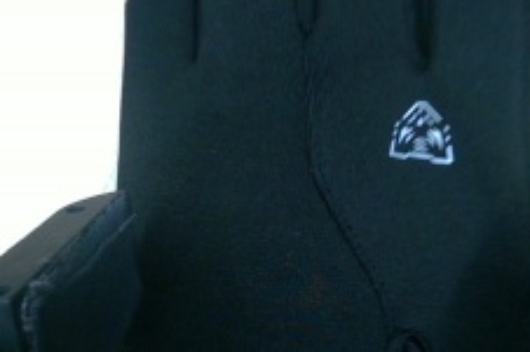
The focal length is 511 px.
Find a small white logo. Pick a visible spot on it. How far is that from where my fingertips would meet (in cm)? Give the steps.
Where the fingertips would meet: pixel (355, 234), depth ~ 11.2 cm
Small white logo: pixel (420, 135), depth ~ 11.5 cm
Forward = object depth - fingertip depth = 11.5 - 11.2 = 0.3 cm
Right of the fingertips ~ 1.5 cm
Down from the fingertips ~ -2.2 cm
Distance = sqrt(forward**2 + right**2 + down**2) = sqrt(0.3**2 + 1.5**2 + (-2.2)**2) = 2.7 cm
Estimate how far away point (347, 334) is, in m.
0.10
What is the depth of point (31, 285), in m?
0.07
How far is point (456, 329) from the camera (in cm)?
10.1
